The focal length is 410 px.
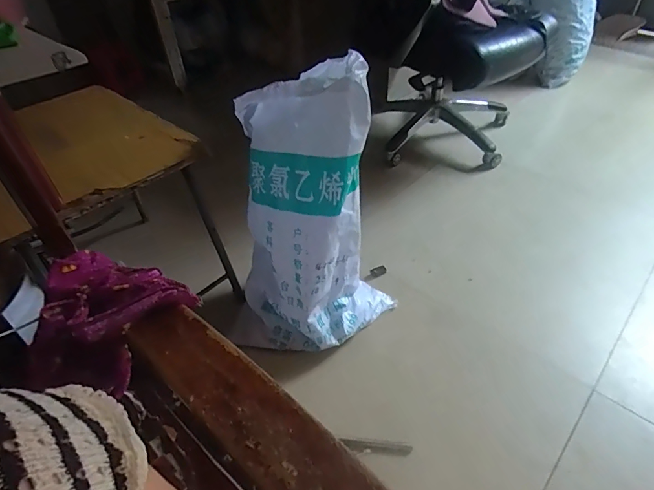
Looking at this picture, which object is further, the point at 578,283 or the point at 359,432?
the point at 578,283

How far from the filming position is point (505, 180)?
1541 mm

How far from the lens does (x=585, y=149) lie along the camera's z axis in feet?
5.63

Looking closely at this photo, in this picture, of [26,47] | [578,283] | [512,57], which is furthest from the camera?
[512,57]

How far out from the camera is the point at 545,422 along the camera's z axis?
2.971ft

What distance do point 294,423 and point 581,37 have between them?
2.32 meters

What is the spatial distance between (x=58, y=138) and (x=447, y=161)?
1.34 m

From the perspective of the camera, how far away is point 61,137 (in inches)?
37.17

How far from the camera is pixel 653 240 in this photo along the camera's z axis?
1285mm

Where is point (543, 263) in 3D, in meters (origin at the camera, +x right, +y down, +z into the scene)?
(0.641, 0.055, 1.235)

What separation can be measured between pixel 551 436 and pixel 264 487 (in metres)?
0.77

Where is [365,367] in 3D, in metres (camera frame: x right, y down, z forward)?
(0.094, 0.305, 1.032)

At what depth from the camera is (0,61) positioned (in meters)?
0.64

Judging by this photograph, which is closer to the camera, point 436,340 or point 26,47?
point 26,47

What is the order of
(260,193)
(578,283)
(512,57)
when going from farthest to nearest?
1. (512,57)
2. (578,283)
3. (260,193)

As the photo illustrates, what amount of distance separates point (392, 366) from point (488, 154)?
952 millimetres

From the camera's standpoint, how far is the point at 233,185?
163.1cm

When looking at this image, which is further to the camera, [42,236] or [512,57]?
[512,57]

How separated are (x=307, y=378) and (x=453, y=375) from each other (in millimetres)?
356

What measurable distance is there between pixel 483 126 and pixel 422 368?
1.27m

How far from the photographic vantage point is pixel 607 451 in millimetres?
866

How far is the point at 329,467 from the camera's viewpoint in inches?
14.60

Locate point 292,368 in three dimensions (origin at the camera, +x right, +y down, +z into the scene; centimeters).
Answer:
(-8.7, 30.5, 102.0)
